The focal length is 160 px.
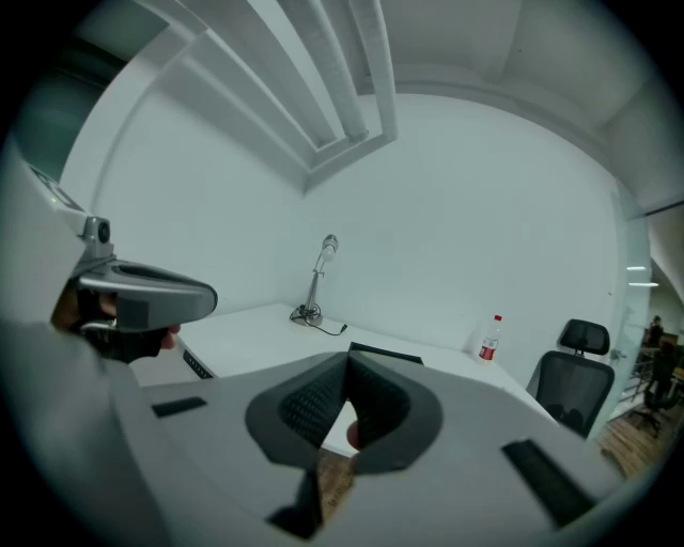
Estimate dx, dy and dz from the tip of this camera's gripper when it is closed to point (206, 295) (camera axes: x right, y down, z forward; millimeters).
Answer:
(-104, -34, 0)

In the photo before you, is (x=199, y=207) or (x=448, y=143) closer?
(x=199, y=207)

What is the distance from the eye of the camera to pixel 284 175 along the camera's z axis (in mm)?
793

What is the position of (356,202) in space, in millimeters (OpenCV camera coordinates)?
(67, -386, 853)

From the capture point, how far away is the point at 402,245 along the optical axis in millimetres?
763

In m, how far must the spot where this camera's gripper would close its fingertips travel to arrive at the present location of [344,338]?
0.599

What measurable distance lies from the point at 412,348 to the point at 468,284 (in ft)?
1.315

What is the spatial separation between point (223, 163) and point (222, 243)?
322 mm

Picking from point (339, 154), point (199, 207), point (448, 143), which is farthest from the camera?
point (339, 154)

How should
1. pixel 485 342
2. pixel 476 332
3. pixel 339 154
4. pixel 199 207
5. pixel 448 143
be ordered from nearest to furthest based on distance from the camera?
pixel 199 207 → pixel 485 342 → pixel 476 332 → pixel 448 143 → pixel 339 154

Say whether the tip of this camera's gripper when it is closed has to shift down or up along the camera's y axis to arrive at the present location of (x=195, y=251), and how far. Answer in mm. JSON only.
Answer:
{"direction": "up", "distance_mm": 128}

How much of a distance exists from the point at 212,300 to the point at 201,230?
0.580 metres

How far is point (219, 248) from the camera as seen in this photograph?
1.834 feet

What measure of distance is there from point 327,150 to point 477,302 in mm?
1266

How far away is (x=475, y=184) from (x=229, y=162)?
3.787 ft

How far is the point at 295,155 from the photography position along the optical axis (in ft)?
2.690

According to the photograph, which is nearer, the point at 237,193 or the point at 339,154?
the point at 237,193

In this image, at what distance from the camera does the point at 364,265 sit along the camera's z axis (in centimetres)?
82.0

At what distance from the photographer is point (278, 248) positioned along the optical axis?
2.878 ft

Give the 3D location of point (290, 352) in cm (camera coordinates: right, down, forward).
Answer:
(-17.4, 25.7, 47.2)

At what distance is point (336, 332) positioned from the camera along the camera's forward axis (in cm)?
69.1

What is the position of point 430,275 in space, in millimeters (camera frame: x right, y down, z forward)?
(407, 15, 712)

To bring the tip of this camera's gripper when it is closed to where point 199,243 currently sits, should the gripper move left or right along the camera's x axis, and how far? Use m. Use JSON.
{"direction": "left", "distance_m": 0.530}

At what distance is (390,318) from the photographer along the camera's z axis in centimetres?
76.4

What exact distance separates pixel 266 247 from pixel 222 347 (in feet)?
1.799

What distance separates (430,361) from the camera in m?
0.546
